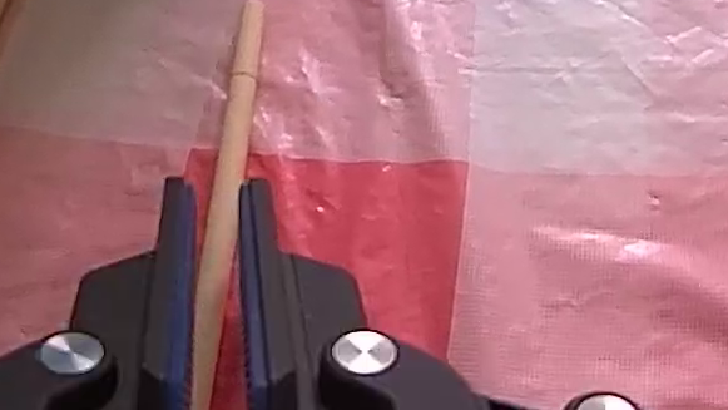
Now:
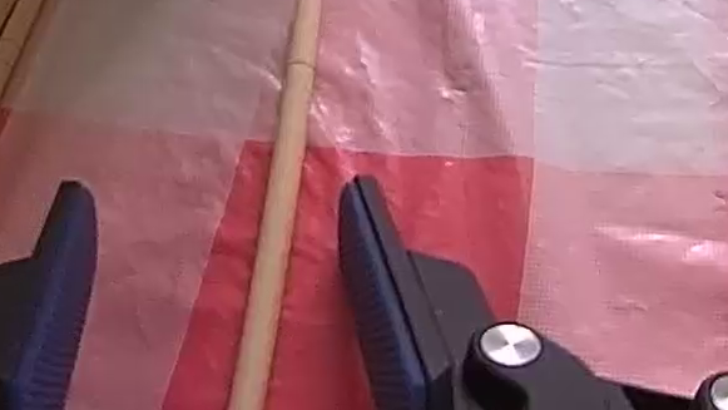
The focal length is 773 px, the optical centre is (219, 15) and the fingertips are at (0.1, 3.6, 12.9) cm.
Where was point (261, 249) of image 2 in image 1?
[205, 253]
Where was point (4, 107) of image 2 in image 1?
out of view
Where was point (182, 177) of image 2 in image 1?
[131, 185]
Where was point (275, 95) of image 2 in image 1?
[219, 105]
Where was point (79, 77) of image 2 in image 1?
[36, 90]
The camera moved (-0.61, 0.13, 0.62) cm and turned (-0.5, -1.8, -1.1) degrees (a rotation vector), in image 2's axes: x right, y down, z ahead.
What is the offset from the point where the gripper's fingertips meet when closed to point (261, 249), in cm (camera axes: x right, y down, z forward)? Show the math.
Same point in image 1: (205, 253)
Lens distortion: small
With the camera's turn undone = (205, 253) rotated by (0.5, 1.8, 1.1) degrees = (225, 246)
Disparity in x = 225 - 261 = -36 px
Pixels from centre = 225 - 219 = 6 px
Depth = (focal length * move right - pixels from centre * move ahead) / disparity = (773 * (-0.61) - 6 * 0.62) / (-36) = (-471.53 - 3.72) / (-36) = -475.25 / (-36) = 13.2 cm
Right of the camera = (x - centre x) * depth / focal length = (261 - 219) * 13.2 / 773 = 0.7 cm
Down from the camera = (y - centre y) * depth / focal length = (249 - 15) * 13.2 / 773 = 4.0 cm
Offset = (right, down, depth) - fingertips = (0.7, 4.0, 13.2) - (0.1, 3.6, 12.9) = (0.6, 0.4, 0.3) cm
Between the fingers? yes
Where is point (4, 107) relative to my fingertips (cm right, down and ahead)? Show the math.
Same point in image 1: out of view, so can't triangulate
Estimated depth ~ 16.8 cm
Right of the camera ~ -4.8 cm
Down from the camera ~ 2.1 cm
Offset = (right, down, depth) - fingertips = (-4.8, 2.1, 16.8) - (0.1, 3.6, 12.9) = (-4.9, -1.5, 3.9) cm
Between the fingers? no
